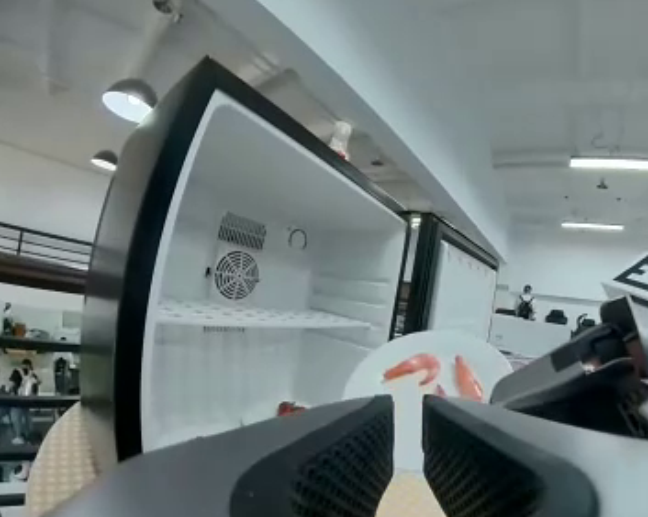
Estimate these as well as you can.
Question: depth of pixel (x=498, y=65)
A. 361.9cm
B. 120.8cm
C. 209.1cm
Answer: C

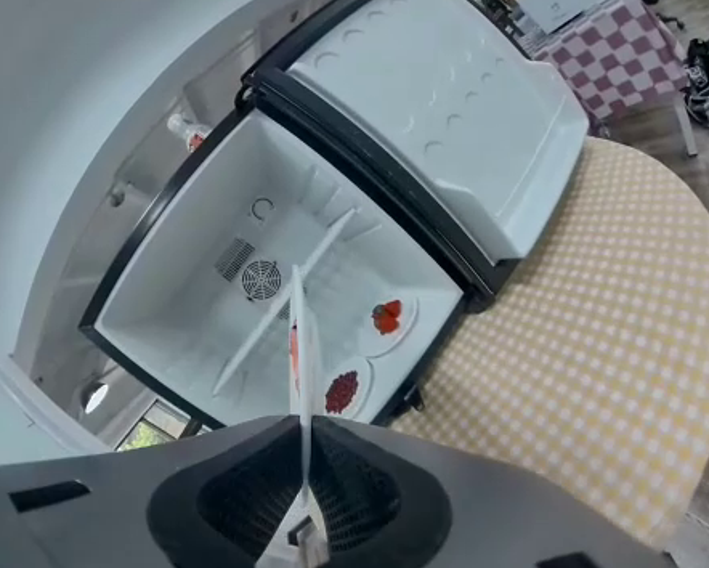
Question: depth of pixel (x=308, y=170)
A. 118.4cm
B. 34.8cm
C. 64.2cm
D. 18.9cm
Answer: B

